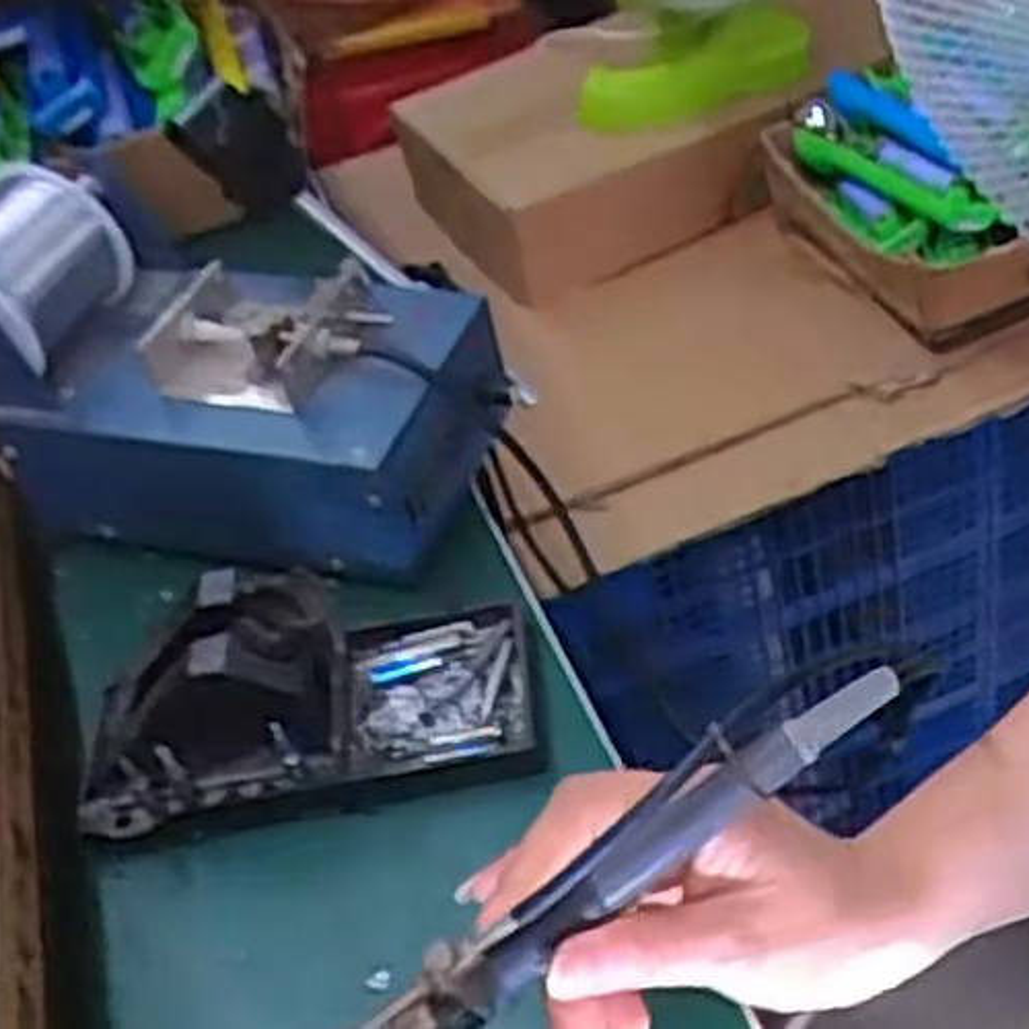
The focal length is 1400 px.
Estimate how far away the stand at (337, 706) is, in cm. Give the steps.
Endpoints: (96, 727), (530, 652)
Actual size ≈ 15.6 cm
Apparent size = √((530 − 96)² + (727 − 652)²) = 440 px
Distance from the camera = focal length × actual size / apparent size = 1400 × 15.6 / 440 = 49.6 cm
